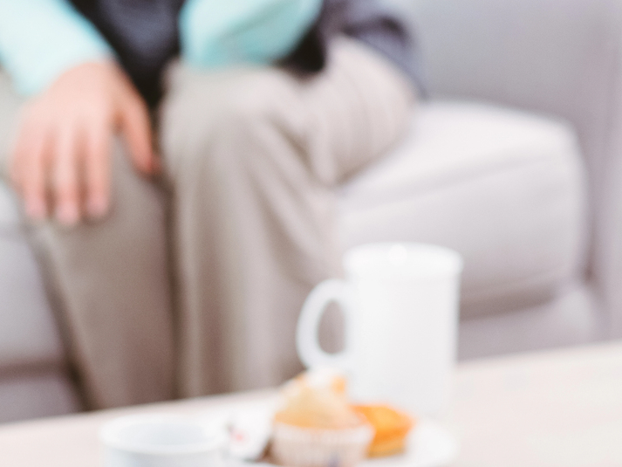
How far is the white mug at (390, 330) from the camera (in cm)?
336.7
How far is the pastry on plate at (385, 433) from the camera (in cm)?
328.9
